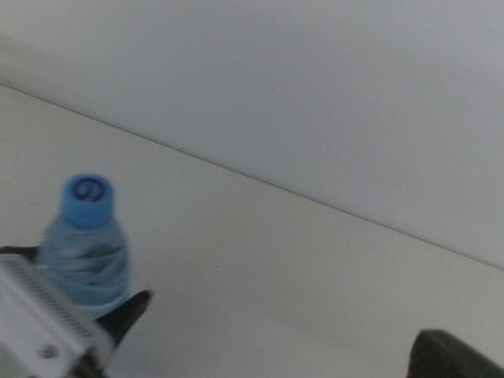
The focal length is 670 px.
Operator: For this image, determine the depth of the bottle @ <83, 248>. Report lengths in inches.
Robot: Estimated at 16.3 inches.
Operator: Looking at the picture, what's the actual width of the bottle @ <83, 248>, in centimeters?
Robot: Close to 5.7 centimeters.
